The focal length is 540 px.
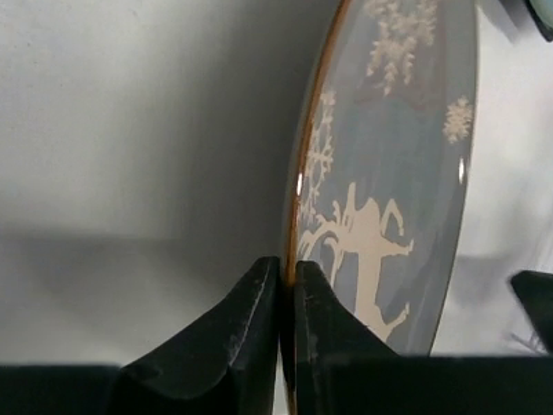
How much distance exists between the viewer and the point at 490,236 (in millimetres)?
373

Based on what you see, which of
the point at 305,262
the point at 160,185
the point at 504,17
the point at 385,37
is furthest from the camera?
the point at 504,17

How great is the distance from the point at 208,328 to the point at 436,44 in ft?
0.631

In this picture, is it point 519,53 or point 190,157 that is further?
point 519,53

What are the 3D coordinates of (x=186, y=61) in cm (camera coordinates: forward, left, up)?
(16.6, 2.7, 4.5)

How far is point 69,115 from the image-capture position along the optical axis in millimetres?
146

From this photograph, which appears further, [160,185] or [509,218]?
[509,218]

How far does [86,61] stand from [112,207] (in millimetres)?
42

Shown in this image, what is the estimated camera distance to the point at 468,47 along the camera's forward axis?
26.1 cm

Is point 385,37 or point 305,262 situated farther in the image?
point 385,37

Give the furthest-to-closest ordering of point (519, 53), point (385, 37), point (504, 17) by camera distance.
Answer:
point (519, 53), point (504, 17), point (385, 37)

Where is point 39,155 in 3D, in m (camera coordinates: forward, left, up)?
(0.144, 0.062, 0.014)

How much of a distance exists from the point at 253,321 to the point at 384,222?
0.143 metres

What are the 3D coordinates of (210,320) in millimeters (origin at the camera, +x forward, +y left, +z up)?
(98, 12, -20)

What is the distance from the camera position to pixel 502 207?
375 millimetres

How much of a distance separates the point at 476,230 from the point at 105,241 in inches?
10.43

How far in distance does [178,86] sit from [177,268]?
0.199 feet

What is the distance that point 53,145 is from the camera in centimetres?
14.5

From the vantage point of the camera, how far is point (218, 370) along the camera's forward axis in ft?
0.251

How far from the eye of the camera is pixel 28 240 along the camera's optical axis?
0.484 ft

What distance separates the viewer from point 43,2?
0.134m

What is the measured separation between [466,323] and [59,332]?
0.306 m

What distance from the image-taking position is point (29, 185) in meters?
0.144
